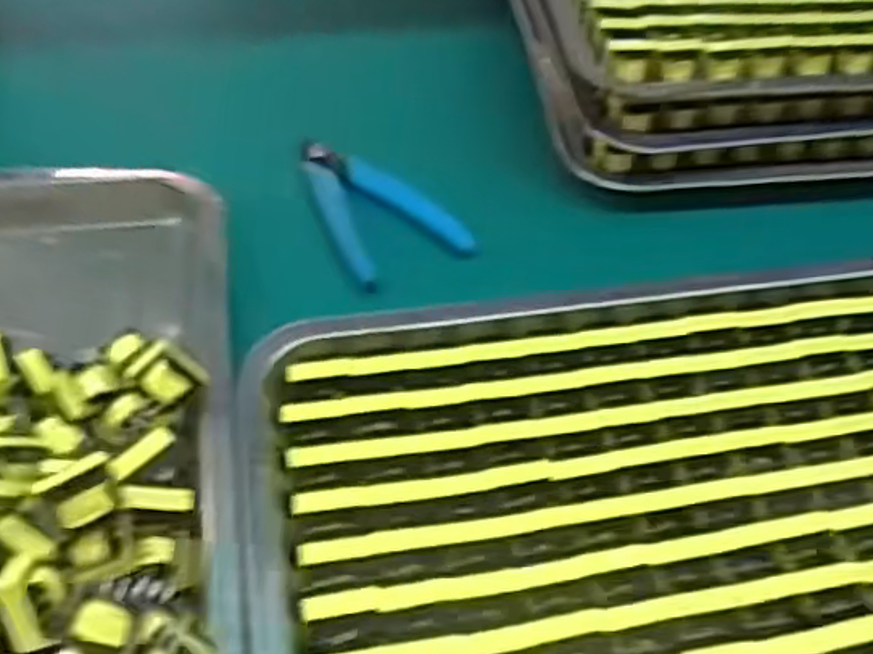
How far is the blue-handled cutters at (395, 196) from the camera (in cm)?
46.7
